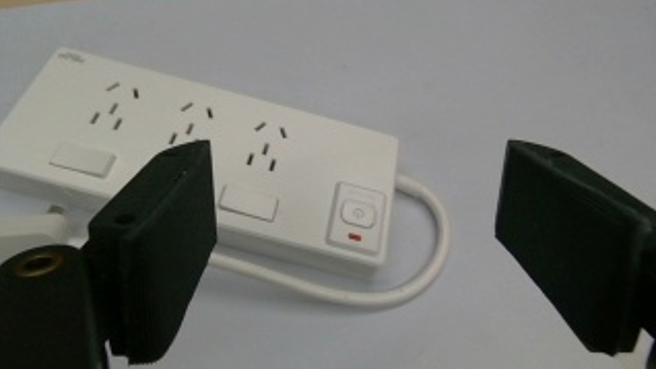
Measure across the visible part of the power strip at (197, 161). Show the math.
Actual size: about 20.9 cm
Endpoints: (10, 111), (389, 213)
Size in pixels = sqrt((389 - 10)^2 + (213 - 111)^2) = 392 px
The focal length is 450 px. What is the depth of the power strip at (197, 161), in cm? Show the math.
Distance = focal length * actual size / size in pixels = 450 * 20.9 / 392 = 24.0 cm
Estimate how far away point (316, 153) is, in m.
0.26
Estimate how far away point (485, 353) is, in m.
0.24
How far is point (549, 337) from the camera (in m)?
0.25
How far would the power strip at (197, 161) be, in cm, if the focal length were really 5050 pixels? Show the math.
Distance = focal length * actual size / size in pixels = 5050 * 20.9 / 392 = 269.2 cm
